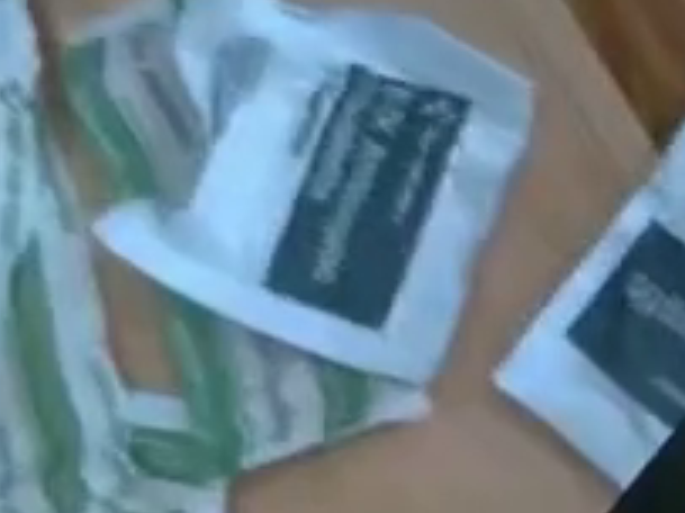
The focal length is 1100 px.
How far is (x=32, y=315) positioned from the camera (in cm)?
18.8

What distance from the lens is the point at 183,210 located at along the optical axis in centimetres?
17.2

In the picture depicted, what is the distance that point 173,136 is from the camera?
0.18m

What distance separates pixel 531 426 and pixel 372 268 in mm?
32

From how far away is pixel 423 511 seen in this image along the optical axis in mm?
151

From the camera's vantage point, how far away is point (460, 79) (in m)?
0.16

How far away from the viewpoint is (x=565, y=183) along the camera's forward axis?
0.15 m

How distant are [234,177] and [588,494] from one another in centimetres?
6.9

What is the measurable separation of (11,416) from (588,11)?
0.350 ft

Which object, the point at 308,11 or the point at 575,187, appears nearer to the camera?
the point at 575,187

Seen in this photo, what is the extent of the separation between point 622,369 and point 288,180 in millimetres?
57

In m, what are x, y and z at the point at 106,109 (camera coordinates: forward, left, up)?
(0.188, 0.035, 0.023)

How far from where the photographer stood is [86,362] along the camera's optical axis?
18.1 cm

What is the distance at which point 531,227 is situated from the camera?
0.493 ft

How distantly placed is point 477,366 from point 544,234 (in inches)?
0.80

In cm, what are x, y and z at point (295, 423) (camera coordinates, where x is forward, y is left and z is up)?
(16.1, 0.6, -2.3)

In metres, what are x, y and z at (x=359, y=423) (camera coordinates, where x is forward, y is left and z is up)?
(0.156, -0.003, -0.023)

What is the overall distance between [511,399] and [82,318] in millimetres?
71

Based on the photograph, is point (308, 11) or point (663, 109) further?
point (308, 11)

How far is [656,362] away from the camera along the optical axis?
0.14m
